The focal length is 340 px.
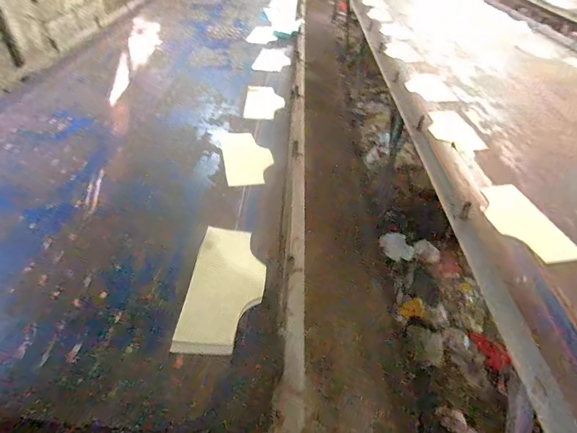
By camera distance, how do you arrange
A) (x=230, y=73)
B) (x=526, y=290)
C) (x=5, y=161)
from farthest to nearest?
1. (x=230, y=73)
2. (x=5, y=161)
3. (x=526, y=290)

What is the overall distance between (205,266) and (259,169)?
474 mm

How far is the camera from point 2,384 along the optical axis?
62.3cm

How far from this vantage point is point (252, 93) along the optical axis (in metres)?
1.665

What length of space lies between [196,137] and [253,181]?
0.359 meters

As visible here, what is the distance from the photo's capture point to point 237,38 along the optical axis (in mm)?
2386

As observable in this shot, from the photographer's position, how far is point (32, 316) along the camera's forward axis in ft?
2.462

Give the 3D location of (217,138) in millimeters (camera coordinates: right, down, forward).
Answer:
(-274, -301, 1328)

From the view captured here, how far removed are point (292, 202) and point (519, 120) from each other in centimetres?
118.3

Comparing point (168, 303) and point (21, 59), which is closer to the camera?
point (168, 303)

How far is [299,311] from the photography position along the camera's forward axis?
2.510 ft

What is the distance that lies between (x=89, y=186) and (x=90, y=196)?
0.042 m

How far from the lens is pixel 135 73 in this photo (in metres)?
1.753

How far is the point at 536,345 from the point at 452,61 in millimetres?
1965

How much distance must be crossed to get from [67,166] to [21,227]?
0.351m

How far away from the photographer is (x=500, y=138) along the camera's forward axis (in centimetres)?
139.4

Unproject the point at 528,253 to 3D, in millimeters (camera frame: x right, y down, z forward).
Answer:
(663, 102, 952)

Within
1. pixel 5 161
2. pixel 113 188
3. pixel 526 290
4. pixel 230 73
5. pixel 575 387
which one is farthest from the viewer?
pixel 230 73

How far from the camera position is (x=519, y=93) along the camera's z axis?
1.776 meters

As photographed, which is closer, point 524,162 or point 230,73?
point 524,162

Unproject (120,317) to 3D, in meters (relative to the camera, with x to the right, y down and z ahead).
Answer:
(-0.356, 0.215, 0.730)

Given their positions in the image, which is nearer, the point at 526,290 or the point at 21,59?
the point at 526,290

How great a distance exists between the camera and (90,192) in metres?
1.042
